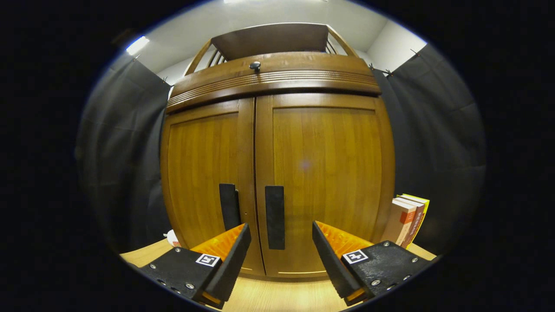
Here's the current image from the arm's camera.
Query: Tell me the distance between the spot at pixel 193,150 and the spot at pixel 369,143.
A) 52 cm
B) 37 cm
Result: B)
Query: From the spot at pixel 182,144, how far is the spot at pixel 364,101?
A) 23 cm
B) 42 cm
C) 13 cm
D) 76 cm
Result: B)
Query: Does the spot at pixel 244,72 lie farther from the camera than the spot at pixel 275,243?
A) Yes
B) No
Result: A)
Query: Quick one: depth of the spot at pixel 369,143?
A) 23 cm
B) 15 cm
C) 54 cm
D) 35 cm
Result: A)
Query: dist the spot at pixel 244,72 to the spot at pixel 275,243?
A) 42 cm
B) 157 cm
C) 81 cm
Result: A)
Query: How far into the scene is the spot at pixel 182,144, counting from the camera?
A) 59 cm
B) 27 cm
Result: B)
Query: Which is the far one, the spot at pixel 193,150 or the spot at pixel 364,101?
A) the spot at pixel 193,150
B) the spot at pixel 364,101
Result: A)
